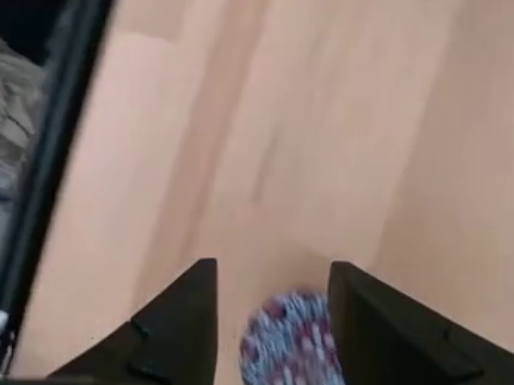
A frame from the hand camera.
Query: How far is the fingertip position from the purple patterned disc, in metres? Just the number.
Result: 0.108
